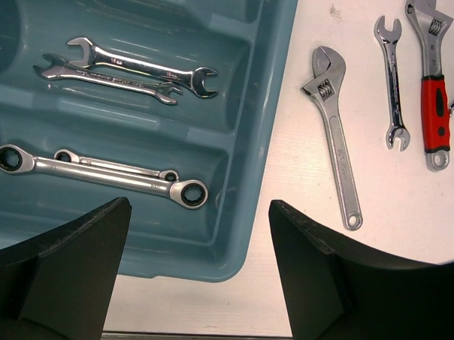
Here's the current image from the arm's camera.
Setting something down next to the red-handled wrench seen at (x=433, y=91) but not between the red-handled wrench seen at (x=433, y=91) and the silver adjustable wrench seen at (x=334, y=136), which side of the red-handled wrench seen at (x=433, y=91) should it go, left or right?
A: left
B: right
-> B: right
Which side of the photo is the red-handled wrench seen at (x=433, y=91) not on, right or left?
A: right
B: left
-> B: left
